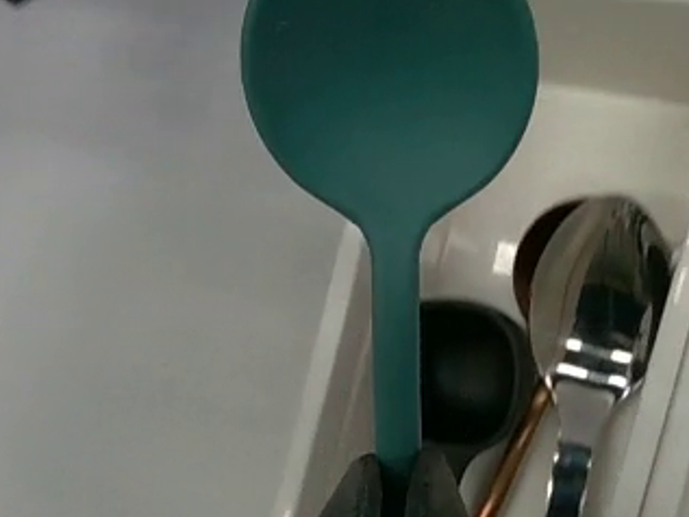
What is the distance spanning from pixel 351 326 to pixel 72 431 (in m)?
0.161

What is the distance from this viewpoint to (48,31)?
0.391 m

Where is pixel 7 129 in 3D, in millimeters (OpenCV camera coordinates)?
(-143, -54, 392)

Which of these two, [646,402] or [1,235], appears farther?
[1,235]

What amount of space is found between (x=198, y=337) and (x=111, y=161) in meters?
0.085

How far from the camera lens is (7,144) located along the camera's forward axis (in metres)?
0.390

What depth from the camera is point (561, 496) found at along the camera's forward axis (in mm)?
246

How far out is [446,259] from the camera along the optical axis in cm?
28.9

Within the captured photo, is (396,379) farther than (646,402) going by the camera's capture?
No

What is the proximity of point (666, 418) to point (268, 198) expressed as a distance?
7.01 inches

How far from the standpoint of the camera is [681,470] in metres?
0.192

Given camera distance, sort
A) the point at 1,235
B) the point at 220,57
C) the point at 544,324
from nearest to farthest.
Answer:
the point at 544,324 < the point at 220,57 < the point at 1,235

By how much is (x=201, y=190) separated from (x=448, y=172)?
225mm

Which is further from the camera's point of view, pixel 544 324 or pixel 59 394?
pixel 59 394

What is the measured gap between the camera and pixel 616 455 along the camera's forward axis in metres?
0.251

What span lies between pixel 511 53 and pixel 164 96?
0.837 feet

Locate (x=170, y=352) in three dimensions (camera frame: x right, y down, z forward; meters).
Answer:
(-0.066, 0.037, 0.336)

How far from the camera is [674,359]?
19.8 cm

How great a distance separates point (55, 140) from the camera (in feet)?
1.244

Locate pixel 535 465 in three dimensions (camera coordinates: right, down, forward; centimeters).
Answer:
(6.1, 6.6, 26.3)

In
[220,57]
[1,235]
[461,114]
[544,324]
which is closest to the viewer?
[461,114]

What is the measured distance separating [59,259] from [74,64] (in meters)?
0.082

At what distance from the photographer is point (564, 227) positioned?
0.244m
